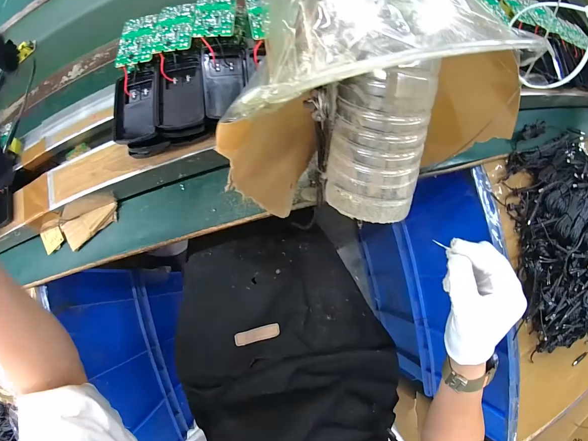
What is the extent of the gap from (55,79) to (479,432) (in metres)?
0.823

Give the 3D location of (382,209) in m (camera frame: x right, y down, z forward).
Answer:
(0.060, -0.008, 0.201)

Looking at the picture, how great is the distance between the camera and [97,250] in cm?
31.7

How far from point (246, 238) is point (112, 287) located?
0.352 m

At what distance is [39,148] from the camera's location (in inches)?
10.82

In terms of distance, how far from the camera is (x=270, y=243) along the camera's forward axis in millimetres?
459

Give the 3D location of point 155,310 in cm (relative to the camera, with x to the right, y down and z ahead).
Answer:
(-35.5, 23.0, 71.0)

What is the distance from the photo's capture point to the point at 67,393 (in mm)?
190

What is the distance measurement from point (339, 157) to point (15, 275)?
44.2 cm

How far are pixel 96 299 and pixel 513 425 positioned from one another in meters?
0.771

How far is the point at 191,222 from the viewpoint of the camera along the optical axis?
1.074 feet

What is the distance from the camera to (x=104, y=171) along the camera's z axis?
0.275 m

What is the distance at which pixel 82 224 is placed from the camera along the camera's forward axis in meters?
0.309

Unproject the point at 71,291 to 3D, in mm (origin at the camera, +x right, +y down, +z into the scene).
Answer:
(-365, 113, 398)

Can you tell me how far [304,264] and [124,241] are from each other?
274 mm

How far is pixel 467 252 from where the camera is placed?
219 millimetres

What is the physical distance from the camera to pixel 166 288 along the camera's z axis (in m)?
0.779

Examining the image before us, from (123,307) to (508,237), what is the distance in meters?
0.731
